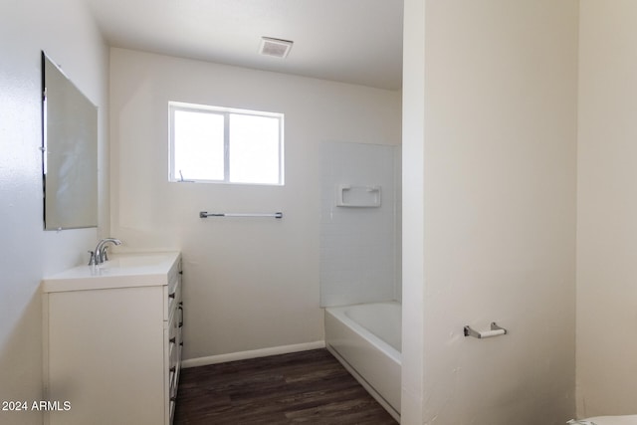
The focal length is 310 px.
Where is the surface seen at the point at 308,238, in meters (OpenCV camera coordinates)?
(-0.10, 0.24, 2.81)

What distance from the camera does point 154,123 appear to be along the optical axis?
2.39 meters

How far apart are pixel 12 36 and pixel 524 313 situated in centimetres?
238

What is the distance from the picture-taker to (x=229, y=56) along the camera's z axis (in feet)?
7.91

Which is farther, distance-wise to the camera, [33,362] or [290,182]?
[290,182]

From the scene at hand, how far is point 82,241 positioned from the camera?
5.88 feet

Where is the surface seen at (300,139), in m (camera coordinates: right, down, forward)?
(-0.17, -0.65, 2.77)

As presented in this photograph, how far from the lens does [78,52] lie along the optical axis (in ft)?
5.53

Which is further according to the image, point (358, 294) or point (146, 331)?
point (358, 294)

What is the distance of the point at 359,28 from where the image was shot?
6.73 feet

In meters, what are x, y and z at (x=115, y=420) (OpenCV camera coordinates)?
(-0.94, 0.96, 1.42)

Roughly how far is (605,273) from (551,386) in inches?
24.3

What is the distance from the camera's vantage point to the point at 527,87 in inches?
57.8

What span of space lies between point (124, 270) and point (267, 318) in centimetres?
137

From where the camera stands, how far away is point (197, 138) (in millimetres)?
2592

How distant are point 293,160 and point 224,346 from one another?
1.68 m

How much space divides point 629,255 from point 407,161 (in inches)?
40.6

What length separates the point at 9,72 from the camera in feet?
3.54

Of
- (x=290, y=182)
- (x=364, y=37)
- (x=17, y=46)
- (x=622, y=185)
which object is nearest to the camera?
(x=17, y=46)

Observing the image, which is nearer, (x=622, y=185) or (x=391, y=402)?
(x=622, y=185)

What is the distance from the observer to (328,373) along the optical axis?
7.71 feet

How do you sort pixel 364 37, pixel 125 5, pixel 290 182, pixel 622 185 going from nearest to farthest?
pixel 622 185
pixel 125 5
pixel 364 37
pixel 290 182

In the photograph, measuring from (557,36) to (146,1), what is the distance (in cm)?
221
